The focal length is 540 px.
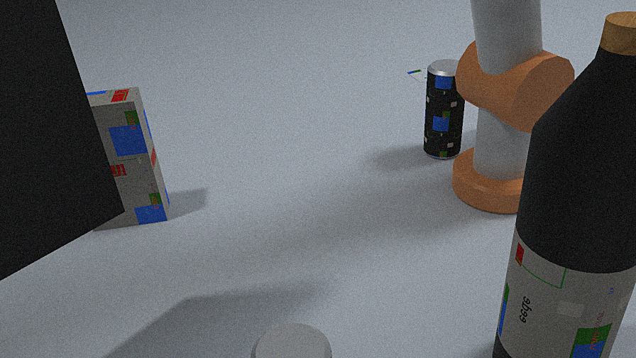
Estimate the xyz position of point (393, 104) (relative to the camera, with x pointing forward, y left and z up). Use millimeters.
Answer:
(929, -131, 128)

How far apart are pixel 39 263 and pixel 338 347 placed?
1.249 feet

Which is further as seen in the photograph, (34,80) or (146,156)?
(146,156)

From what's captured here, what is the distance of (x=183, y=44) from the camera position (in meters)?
1.264

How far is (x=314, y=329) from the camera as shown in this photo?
0.361m

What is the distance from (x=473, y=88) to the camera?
0.621 metres

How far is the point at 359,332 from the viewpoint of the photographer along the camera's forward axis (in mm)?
523

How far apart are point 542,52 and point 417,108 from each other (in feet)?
1.136

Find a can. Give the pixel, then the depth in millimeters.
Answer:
[443, 111], 727 millimeters

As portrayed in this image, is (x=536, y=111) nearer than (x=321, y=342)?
No

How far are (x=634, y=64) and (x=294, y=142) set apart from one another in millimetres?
580

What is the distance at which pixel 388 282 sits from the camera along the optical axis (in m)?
0.577

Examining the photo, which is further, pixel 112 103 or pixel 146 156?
pixel 146 156

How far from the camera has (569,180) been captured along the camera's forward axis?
1.086 feet

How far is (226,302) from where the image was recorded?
568 mm

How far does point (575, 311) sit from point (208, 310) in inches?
13.79

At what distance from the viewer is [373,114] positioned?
90.5 centimetres

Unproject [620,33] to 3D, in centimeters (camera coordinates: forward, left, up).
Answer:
(30.1, -17.0, 8.2)
